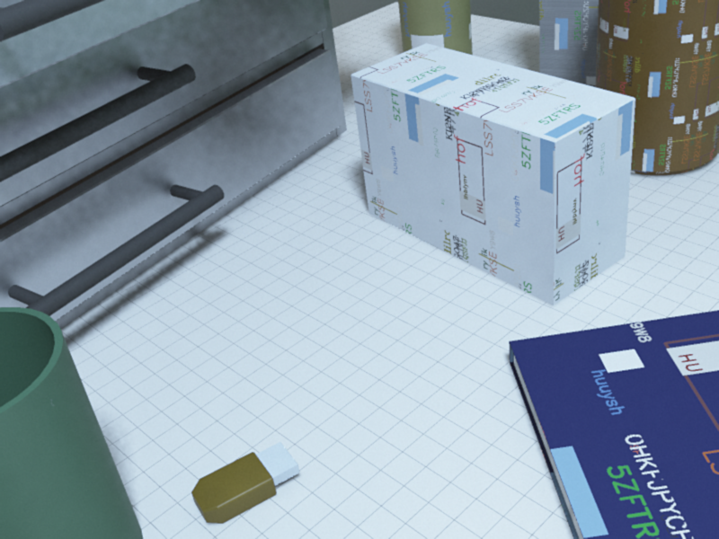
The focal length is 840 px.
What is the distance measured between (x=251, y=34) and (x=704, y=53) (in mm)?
295

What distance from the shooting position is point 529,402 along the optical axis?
0.408m

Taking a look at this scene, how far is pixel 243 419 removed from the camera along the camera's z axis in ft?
1.403

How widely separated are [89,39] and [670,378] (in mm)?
315

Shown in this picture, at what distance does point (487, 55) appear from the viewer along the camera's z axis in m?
0.815

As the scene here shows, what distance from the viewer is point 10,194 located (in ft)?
1.480

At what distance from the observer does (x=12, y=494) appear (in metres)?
0.294

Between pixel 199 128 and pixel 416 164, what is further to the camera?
pixel 199 128

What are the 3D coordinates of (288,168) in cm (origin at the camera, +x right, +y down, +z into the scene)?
(-5.5, -7.9, 65.8)

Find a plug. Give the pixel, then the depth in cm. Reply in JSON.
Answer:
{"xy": [243, 483], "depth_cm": 37.5}

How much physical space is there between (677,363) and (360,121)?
0.251 meters

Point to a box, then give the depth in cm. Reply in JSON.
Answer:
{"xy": [498, 165], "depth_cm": 45.8}

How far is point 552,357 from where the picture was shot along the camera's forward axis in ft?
1.361

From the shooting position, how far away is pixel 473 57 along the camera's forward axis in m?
0.526

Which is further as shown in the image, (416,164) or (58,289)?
(416,164)

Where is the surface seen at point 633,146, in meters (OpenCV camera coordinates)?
(0.187, -0.084, 0.572)

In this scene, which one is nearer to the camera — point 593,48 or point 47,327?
point 47,327

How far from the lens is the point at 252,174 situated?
606 millimetres

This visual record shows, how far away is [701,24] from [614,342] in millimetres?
228
